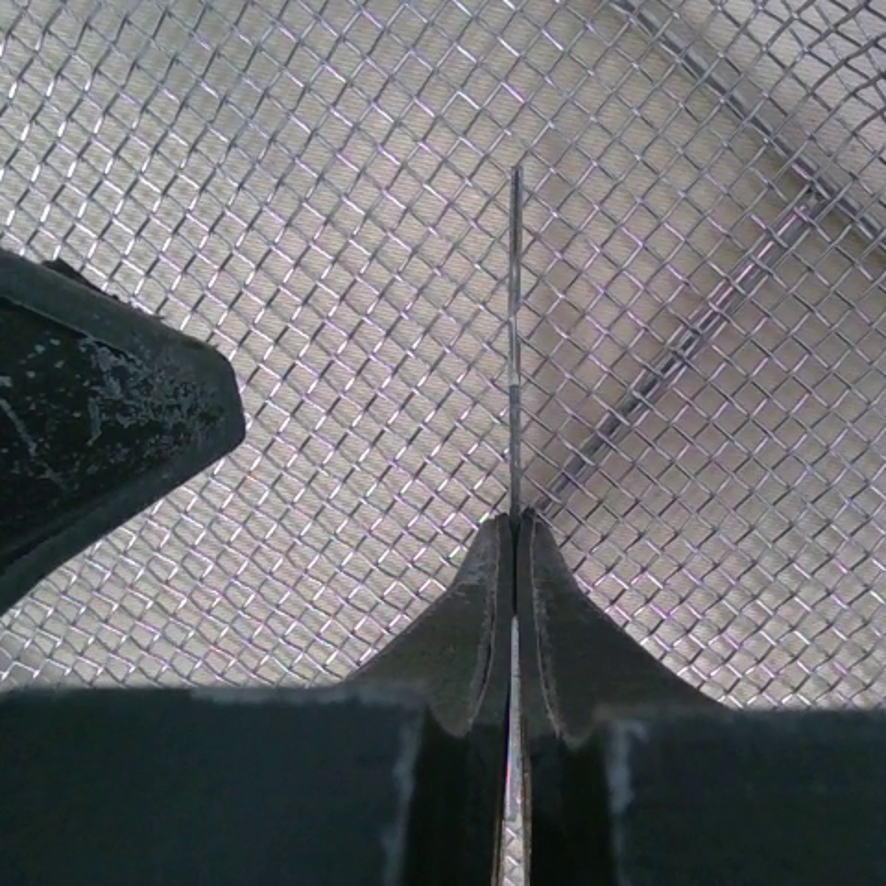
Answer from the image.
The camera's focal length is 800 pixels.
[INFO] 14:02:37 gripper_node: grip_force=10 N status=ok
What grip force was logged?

10 N

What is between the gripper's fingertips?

A thin metal rod

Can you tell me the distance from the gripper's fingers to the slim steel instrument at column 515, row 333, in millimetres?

approx. 37 mm

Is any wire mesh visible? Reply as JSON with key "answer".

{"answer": "yes"}

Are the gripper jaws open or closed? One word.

Closed

